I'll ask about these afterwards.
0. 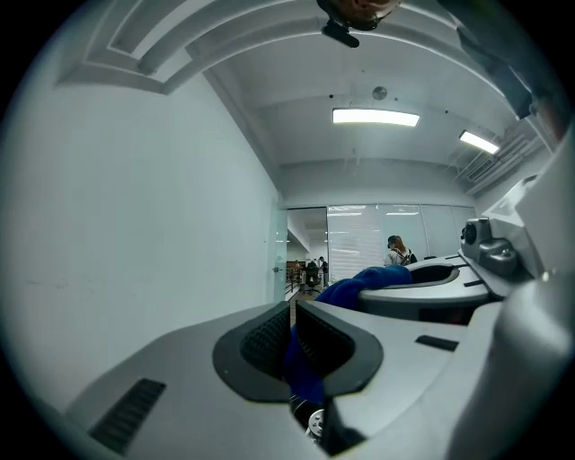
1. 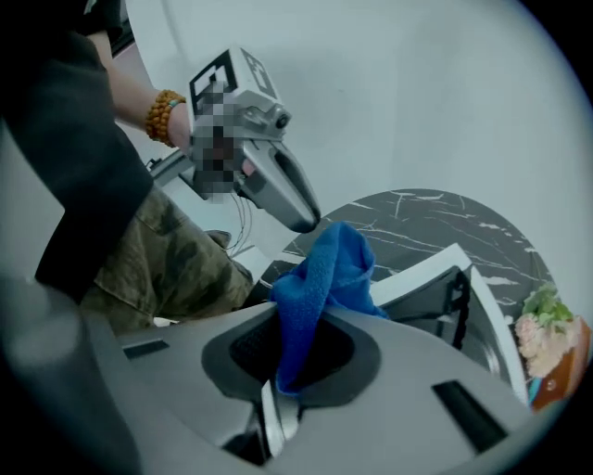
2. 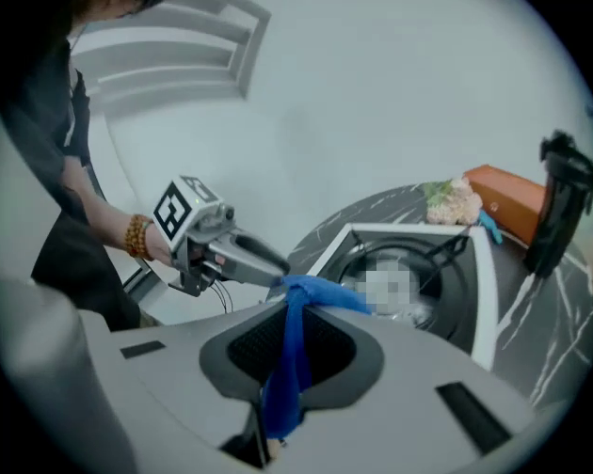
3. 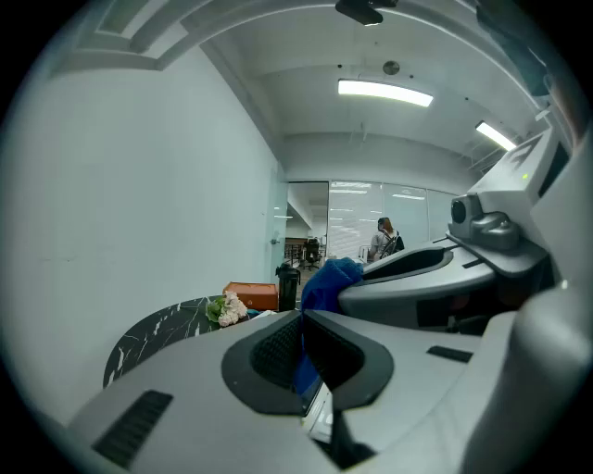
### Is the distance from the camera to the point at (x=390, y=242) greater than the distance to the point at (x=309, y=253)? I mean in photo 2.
No.

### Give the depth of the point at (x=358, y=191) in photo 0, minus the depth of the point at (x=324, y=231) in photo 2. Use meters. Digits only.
2.10

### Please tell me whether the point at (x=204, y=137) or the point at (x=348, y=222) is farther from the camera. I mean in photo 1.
point at (x=348, y=222)

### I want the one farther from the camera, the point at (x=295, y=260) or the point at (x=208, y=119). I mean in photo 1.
point at (x=295, y=260)

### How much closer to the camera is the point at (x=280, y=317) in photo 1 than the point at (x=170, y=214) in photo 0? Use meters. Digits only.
0.57

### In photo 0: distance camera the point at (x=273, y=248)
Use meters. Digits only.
2.21

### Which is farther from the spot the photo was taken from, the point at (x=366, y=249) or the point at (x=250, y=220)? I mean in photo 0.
point at (x=366, y=249)

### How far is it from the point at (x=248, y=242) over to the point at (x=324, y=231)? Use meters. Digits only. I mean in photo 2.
0.33

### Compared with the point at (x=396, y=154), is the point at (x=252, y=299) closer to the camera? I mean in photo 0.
Yes.

